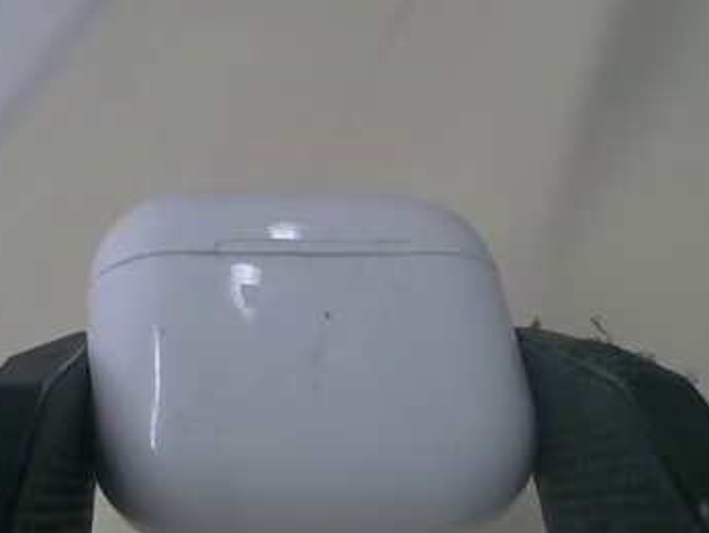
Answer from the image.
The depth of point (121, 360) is 8.5 cm.
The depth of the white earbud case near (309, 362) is 8.7 cm.
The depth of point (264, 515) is 8.3 cm.
